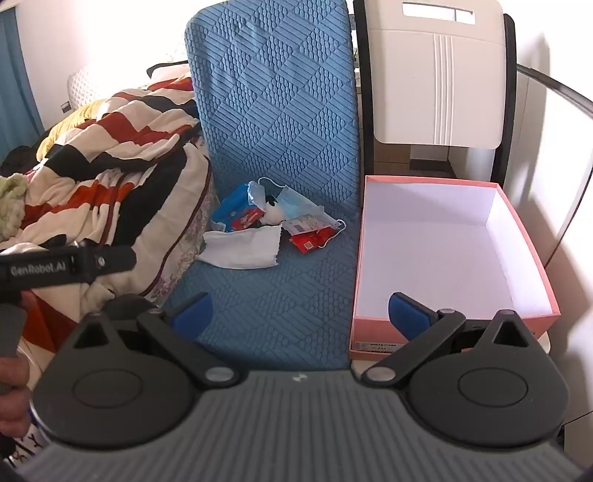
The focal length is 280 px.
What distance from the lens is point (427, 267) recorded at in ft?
1.63

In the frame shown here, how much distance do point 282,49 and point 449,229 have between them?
1.727 feet

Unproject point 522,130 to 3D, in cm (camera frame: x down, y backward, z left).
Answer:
(-27.6, -54.8, -61.8)

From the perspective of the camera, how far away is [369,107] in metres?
0.49

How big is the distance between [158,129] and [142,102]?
17.6cm

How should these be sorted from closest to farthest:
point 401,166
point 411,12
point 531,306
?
point 531,306 → point 411,12 → point 401,166

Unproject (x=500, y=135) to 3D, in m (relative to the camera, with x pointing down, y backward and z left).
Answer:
(-0.204, -0.459, -0.436)

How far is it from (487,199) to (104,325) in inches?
25.94

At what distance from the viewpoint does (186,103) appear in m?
0.81

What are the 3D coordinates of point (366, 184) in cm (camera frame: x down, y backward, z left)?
(-9.0, -53.5, -13.0)

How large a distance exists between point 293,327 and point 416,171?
1.23 meters

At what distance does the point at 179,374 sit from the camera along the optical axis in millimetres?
53

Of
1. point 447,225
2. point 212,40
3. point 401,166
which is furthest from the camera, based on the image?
point 401,166

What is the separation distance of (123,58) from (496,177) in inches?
77.76

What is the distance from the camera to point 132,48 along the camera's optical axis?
1176mm

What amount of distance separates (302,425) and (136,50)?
1.88 metres

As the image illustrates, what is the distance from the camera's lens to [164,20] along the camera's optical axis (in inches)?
41.85

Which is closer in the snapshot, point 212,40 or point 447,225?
point 212,40

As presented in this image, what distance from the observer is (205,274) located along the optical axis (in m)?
0.56

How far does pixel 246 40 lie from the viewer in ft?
1.51

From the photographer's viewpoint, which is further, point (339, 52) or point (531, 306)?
point (339, 52)

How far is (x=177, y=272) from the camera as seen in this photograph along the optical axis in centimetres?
55.3

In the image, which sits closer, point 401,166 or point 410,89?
point 410,89
